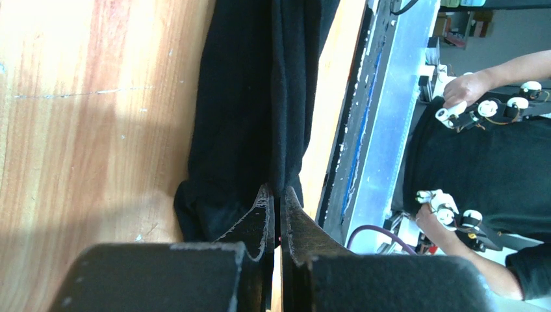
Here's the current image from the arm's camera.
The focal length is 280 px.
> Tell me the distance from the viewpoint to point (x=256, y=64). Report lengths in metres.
Roughly 0.153 m.
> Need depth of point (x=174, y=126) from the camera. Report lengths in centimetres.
Roughly 14.4 cm.
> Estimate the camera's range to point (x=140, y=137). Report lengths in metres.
Roughly 0.130 m.
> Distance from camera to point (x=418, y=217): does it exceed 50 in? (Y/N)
N.
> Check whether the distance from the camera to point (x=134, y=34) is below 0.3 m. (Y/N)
Y.
